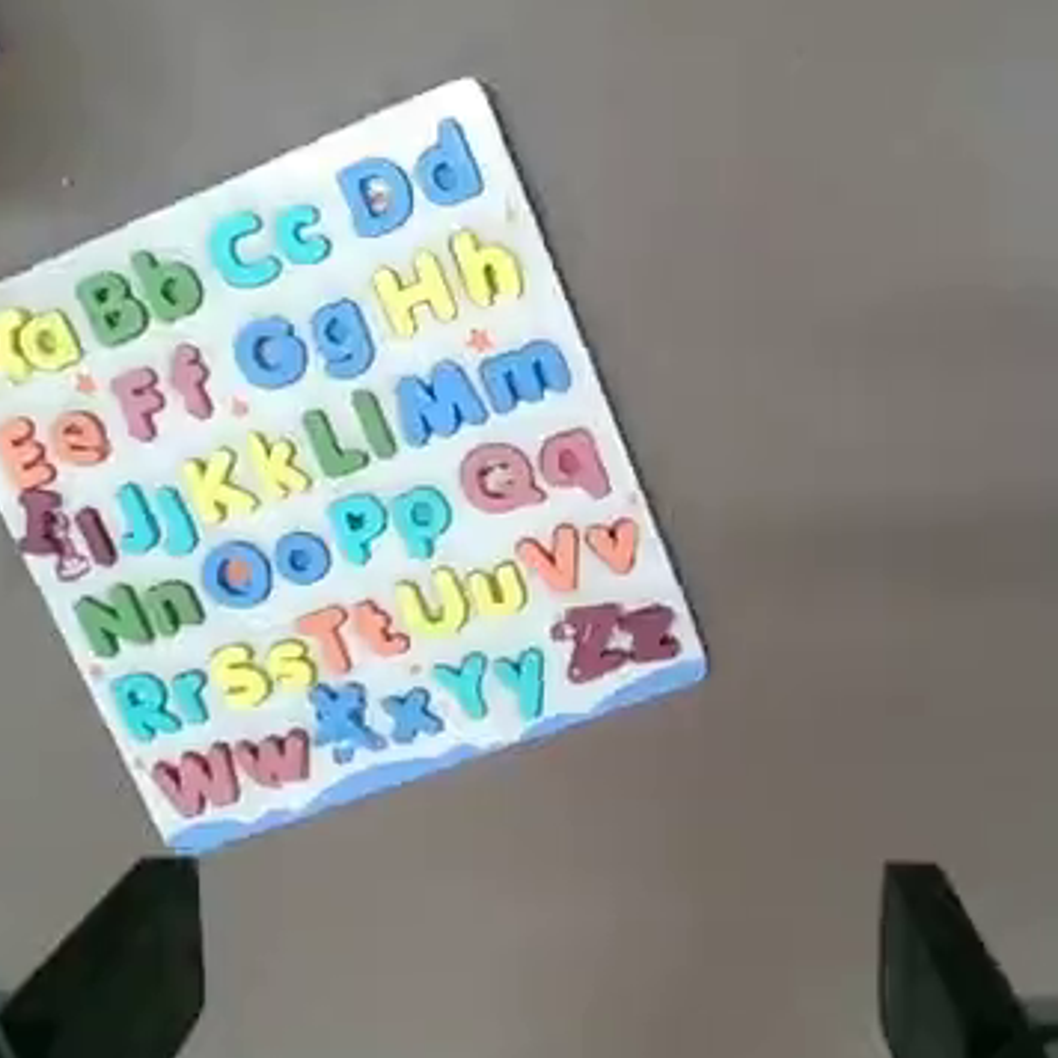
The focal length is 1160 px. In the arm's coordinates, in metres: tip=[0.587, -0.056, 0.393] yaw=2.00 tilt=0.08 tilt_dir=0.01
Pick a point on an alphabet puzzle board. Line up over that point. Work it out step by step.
Alphabet puzzle board: pixel (307, 462)
Spot straight below the gripper: (633, 444)
Error right in the picture ≈ -0.157 m
Error up in the picture ≈ -0.009 m
Picture right, in the arm's axes = (cos(yaw), sin(yaw)) = (cos(2.00), sin(2.00)) = (-0.416, 0.909)
Picture up, in the arm's axes = (-sin(yaw), cos(yaw)) = (-0.909, -0.416)
Move = error right × picture right + error up × picture up = -0.157 × (-0.416, 0.909) + (-0.009) × (-0.909, -0.416) = (0.073, -0.139) m
New position = tip + move = (0.587, -0.056) + (0.073, -0.139) = (0.660, -0.195) m
Distance to move = √(0.073² + (-0.139)²) = 0.157 m
Lined up before moving (within 0.02 m)? 0.157 ≥ 0.02, so no
